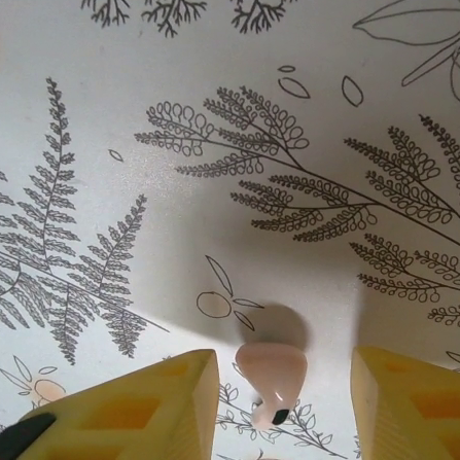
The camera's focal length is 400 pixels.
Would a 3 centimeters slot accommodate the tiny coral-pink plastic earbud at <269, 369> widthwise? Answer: yes
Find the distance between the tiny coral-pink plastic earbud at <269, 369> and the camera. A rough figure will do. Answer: 9 centimeters
